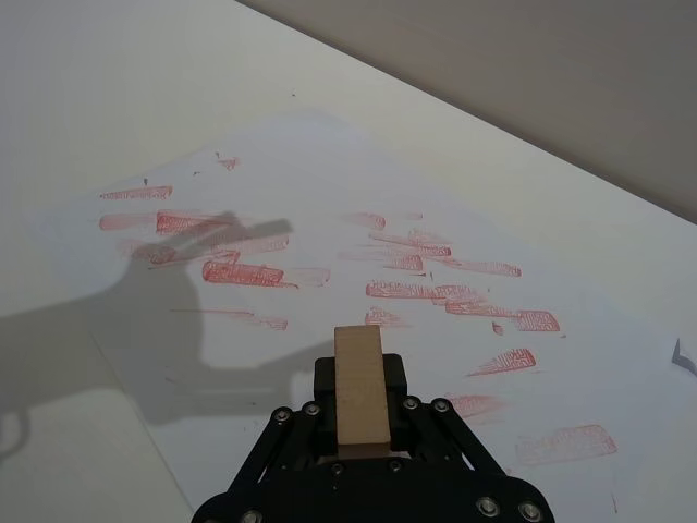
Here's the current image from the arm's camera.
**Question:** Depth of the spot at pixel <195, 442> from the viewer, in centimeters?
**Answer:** Roughly 16.5 cm.

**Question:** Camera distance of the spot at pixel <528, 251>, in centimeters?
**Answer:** Roughly 23.1 cm.

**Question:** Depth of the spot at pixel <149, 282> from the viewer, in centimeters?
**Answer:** Roughly 20.8 cm.

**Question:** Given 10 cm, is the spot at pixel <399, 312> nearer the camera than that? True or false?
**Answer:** False.

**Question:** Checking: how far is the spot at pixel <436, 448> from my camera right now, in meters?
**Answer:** Roughly 0.125 m.

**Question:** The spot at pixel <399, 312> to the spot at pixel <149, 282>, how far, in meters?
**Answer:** Roughly 0.122 m.

